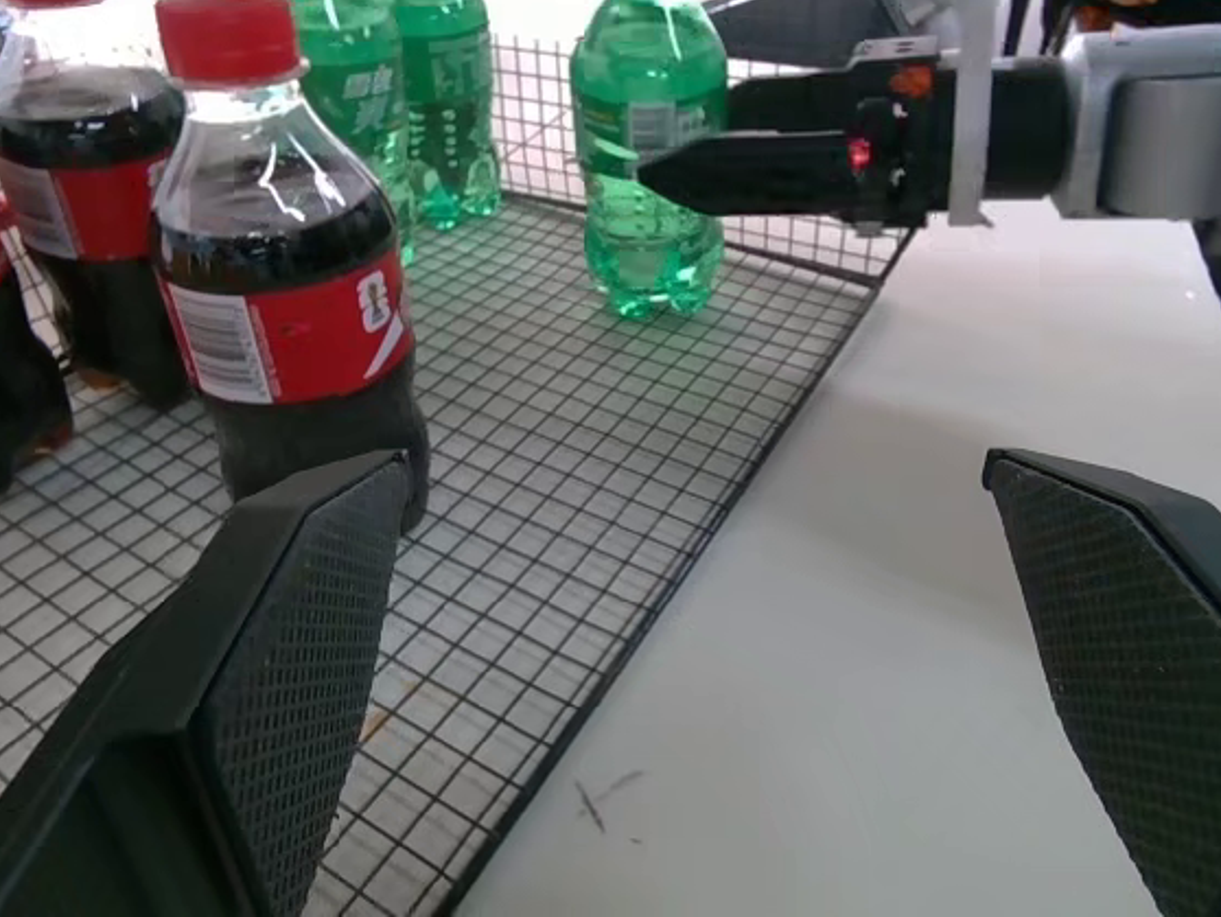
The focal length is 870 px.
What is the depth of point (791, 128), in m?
0.344
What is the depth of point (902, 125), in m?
0.273
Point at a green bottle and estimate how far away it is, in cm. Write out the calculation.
Position in the image: (650, 57)
Endpoints: (574, 107), (725, 107)
Span in pixels = 725 - 574 = 151 px
Real span: about 5.8 cm
Distance = focal length * real span / span in pixels = 870 * 5.8 / 151 = 33.4 cm
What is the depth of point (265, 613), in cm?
6.6
